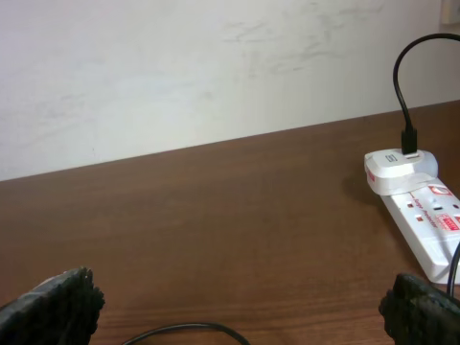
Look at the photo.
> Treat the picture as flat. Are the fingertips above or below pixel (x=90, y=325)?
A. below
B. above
B
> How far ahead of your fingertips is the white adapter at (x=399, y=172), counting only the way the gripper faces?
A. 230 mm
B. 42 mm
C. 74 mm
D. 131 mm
A
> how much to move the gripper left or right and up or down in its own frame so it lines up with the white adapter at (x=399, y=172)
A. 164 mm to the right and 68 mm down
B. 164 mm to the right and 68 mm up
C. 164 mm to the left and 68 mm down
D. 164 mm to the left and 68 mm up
A
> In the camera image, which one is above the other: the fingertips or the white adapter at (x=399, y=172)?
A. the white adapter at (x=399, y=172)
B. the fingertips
A
